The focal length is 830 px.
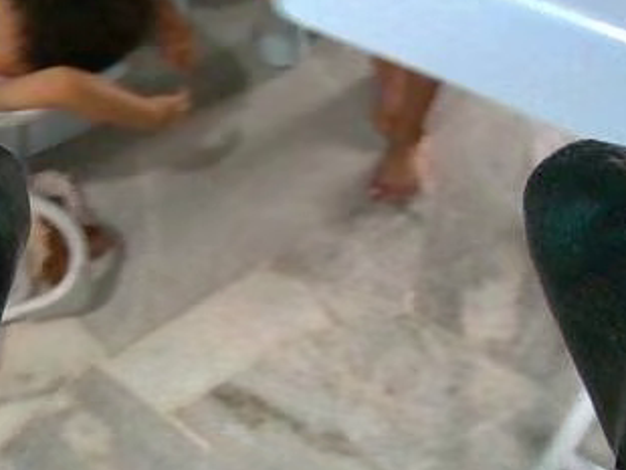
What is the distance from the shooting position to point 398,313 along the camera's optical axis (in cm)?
107.8

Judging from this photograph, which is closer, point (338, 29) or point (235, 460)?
point (338, 29)

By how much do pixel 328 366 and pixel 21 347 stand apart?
0.370 metres

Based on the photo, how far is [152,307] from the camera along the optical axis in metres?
1.043

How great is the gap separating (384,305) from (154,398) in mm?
316

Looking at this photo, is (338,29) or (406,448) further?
(406,448)

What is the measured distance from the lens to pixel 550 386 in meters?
1.034

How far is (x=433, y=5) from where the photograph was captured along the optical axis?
0.936 ft

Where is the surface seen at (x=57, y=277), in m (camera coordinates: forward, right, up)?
(1.030, -0.325, -0.054)

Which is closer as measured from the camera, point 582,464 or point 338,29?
point 338,29

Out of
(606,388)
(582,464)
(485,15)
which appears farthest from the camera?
(582,464)

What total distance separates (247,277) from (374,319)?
0.563 feet

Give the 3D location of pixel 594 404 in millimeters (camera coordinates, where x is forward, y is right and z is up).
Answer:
(95, 30, -18)

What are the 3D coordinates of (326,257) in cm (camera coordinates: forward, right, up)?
(112.8, 1.5, -2.8)

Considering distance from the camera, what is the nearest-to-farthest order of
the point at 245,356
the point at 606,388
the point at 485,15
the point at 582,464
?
the point at 606,388
the point at 485,15
the point at 582,464
the point at 245,356

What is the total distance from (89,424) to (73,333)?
124mm

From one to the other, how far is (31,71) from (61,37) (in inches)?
2.16

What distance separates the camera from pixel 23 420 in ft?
3.040

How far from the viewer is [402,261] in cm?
113.9

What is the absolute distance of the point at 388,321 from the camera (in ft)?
3.508

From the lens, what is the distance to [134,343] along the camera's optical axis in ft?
3.296

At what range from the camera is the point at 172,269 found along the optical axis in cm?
108.6
